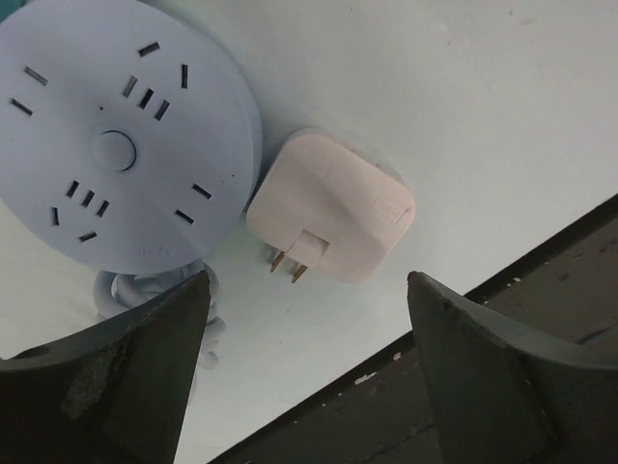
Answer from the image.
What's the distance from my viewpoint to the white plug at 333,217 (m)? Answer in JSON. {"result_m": 0.165}
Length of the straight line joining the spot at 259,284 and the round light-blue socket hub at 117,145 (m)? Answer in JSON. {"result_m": 0.096}
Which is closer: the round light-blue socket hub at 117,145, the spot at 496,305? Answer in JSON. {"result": "round light-blue socket hub at 117,145"}
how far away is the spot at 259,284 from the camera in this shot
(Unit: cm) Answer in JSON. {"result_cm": 19.8}
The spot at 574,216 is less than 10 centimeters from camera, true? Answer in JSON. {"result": false}
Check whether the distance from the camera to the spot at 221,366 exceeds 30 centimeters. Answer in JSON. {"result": false}
